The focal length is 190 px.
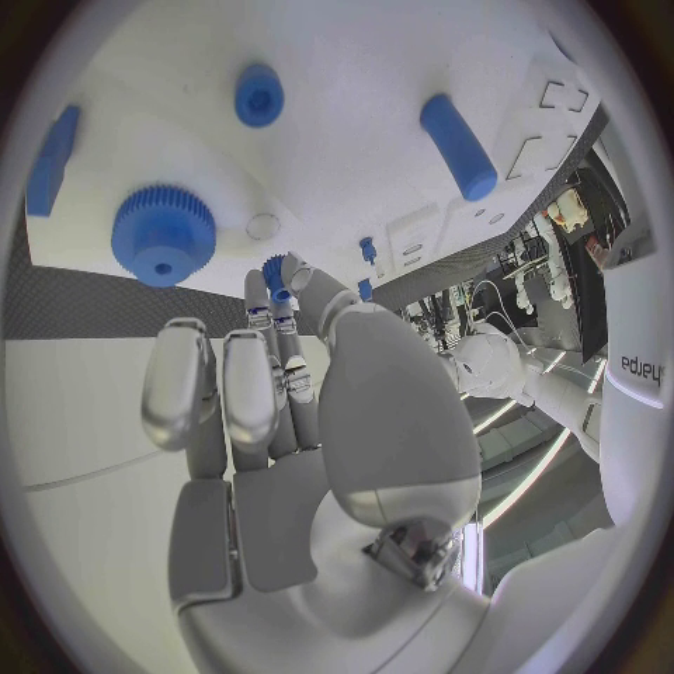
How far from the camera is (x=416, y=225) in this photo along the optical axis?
162mm

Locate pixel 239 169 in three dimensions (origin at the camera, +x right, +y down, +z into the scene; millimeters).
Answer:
(-44, -65, 72)

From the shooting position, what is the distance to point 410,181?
4.47 inches

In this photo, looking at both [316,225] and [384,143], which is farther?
[316,225]

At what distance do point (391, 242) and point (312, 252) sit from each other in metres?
0.082

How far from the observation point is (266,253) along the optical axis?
5.75 inches

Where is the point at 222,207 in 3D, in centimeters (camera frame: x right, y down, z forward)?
(-6.1, -5.8, 8.7)

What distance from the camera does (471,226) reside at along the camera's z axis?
187mm

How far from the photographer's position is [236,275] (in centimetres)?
15.9

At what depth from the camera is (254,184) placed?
0.084 meters

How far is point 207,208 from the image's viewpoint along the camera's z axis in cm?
8.3

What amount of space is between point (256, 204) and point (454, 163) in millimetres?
102

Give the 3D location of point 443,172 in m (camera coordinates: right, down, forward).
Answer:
(0.084, -0.098, 0.107)

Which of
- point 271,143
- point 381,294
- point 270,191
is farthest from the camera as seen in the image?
point 381,294

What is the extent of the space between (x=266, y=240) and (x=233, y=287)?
0.228ft

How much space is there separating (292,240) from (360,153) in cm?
7.7

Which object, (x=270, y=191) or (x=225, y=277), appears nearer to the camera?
(x=270, y=191)

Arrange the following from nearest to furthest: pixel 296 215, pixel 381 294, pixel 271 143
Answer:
1. pixel 271 143
2. pixel 296 215
3. pixel 381 294

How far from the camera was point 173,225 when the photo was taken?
6.8cm

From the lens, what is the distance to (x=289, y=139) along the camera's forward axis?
0.068 metres

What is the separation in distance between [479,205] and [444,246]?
3.69 inches

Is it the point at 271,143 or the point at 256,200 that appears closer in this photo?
the point at 271,143

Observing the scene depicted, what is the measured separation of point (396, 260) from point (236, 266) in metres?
0.185
